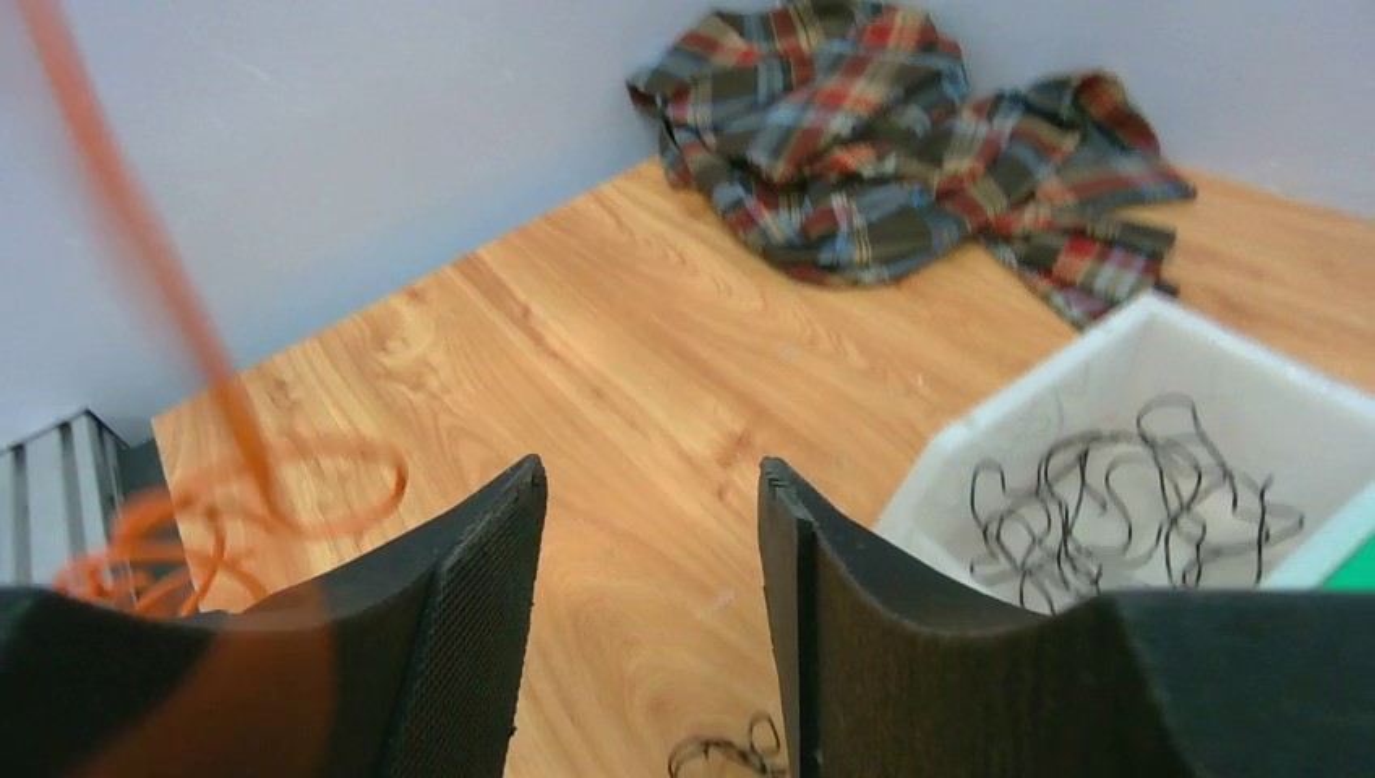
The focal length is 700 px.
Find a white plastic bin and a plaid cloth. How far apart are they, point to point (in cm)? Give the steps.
White plastic bin: pixel (1286, 422), depth ≈ 28.9 cm
Plaid cloth: pixel (861, 169), depth ≈ 52.6 cm
Offset in the image plane ≈ 21.4 cm
Depth offset = 52.6 − 28.9 = 23.7 cm
Distance = √(offset in the image plane² + depth offset²) = √(21.4² + 23.7²) = 31.9 cm
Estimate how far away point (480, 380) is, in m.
0.475
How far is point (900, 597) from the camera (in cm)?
7.6
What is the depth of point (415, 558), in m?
0.090
